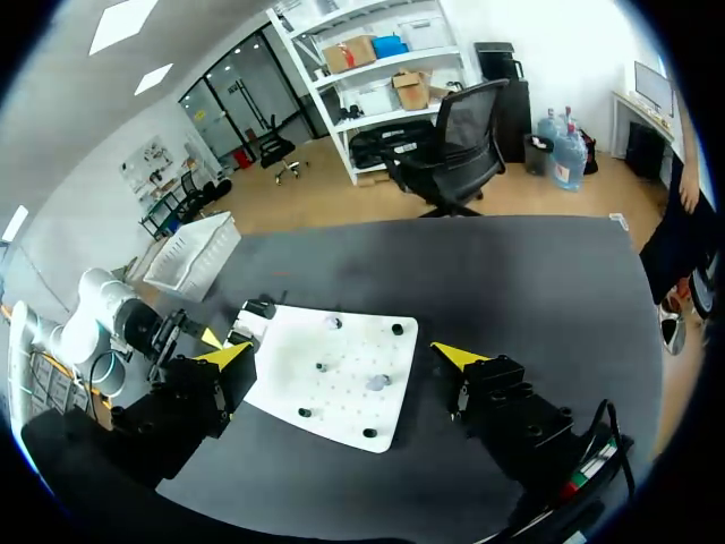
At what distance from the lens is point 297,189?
2.519 m

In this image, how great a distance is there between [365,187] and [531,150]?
56.98 inches

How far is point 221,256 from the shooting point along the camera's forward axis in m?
0.538

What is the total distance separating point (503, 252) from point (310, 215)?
6.164ft

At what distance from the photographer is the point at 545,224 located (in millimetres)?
276

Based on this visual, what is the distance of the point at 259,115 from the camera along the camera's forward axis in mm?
3457

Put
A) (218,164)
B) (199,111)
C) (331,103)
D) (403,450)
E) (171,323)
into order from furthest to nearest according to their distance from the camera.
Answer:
(218,164) > (199,111) > (331,103) > (171,323) > (403,450)

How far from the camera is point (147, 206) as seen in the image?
9.311 feet

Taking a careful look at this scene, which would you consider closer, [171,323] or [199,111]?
[171,323]

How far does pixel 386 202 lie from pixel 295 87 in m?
2.869

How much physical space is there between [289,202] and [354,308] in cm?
227.1

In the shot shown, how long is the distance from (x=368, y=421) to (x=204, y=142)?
527.4 centimetres

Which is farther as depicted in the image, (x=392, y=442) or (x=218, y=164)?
(x=218, y=164)

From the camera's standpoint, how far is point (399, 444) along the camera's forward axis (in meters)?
0.185

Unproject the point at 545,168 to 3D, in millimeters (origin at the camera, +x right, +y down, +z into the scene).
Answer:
(1459, -712, 1228)

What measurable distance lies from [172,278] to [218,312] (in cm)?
39.0

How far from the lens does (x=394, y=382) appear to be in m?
0.229

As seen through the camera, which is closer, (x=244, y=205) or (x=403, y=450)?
(x=403, y=450)

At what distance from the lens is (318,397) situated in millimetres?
245

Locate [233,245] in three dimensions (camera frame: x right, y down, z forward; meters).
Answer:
(-0.301, -0.049, 0.575)

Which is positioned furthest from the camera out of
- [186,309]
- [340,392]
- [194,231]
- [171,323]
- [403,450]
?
[194,231]

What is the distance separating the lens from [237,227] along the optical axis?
2.531m

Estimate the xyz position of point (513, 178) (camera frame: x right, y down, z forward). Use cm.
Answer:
(124.1, -64.6, 141.6)
